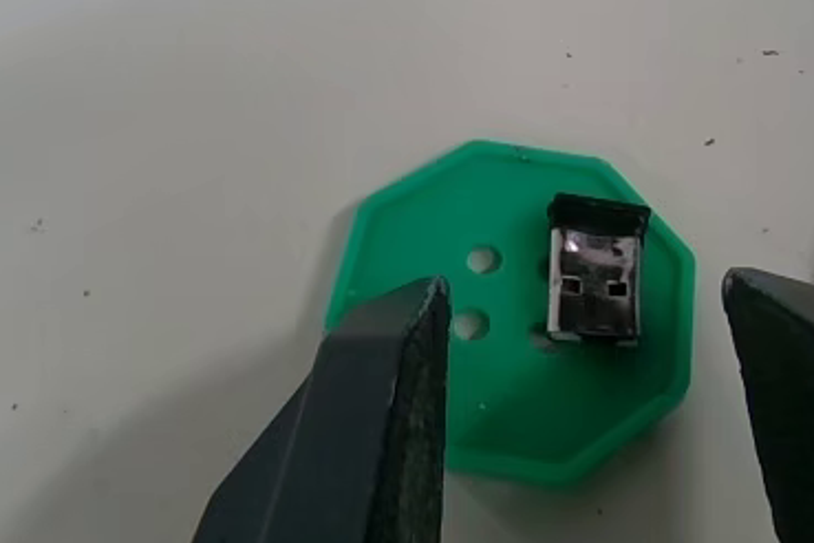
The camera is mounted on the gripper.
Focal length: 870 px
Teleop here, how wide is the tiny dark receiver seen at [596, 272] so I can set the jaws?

1.2 cm

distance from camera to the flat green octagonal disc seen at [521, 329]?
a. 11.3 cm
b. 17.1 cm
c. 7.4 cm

a

